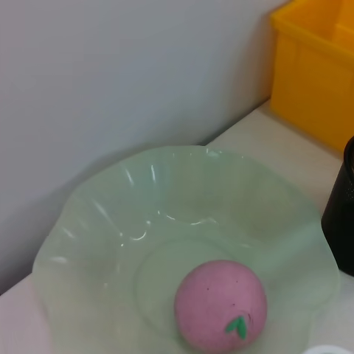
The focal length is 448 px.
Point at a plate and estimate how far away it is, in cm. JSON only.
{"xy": [126, 222], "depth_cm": 39.8}
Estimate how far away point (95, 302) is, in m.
0.35
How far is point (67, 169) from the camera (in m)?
0.37
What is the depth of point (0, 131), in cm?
30.5
